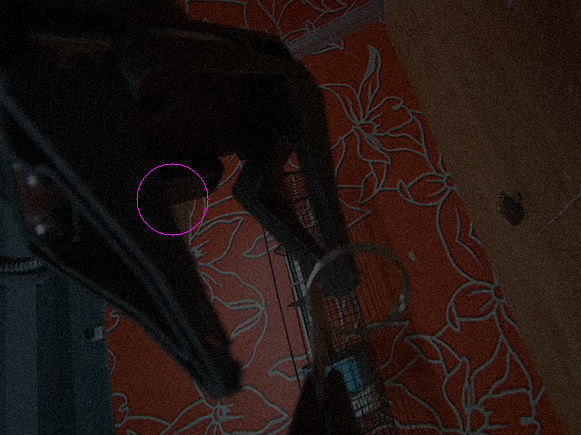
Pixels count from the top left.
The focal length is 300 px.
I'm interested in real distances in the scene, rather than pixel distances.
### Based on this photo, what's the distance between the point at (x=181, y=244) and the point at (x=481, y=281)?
66.4 cm

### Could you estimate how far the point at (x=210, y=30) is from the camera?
10.7 cm

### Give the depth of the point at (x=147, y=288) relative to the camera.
9.8 cm

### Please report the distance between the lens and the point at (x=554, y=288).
34.5 cm

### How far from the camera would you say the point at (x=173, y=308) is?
7.8 cm

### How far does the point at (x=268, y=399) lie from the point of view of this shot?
68.4 cm

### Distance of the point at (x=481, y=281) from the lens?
58.5 cm

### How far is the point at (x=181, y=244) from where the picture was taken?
7.9 cm

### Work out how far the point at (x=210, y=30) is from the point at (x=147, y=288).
8.2 cm

